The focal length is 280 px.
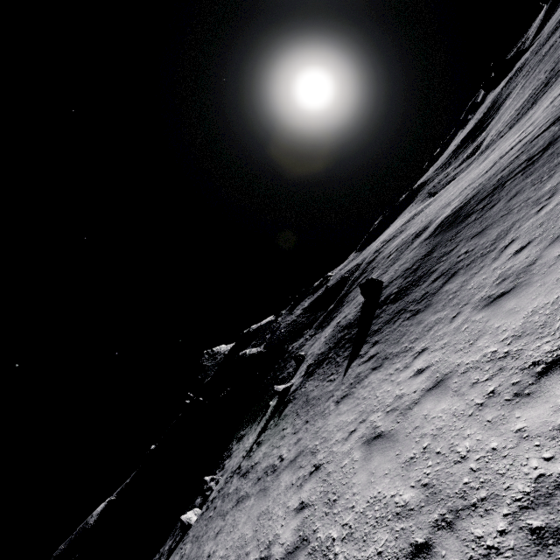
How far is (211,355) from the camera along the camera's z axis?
223 feet

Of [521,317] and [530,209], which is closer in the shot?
[521,317]

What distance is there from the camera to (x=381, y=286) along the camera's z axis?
18.0 metres

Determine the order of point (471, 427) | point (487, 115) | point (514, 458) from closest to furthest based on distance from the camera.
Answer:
point (514, 458), point (471, 427), point (487, 115)

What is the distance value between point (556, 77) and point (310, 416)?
31834 millimetres

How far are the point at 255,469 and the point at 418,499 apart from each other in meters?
10.6

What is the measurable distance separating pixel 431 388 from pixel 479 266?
5.23m

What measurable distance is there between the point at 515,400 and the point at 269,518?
671cm

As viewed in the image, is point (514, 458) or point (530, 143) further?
point (530, 143)

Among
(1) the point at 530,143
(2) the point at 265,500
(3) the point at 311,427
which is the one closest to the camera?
(2) the point at 265,500

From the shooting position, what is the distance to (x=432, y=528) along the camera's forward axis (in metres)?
3.21

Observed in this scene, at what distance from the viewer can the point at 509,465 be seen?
3.04m

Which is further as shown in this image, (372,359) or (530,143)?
(530,143)

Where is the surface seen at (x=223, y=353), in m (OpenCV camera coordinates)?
(-13.39, 17.54, 66.44)

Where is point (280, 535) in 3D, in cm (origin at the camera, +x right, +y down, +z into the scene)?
(1, 552, 604)

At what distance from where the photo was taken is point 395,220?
49.5m

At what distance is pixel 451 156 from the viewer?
52.1 meters

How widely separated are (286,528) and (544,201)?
10982mm

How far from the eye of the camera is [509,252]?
7629mm

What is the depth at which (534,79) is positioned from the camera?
30.8m

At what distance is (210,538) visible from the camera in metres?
10.2

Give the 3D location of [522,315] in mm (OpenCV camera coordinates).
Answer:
(4356, 636, 5023)

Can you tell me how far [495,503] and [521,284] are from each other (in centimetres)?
471
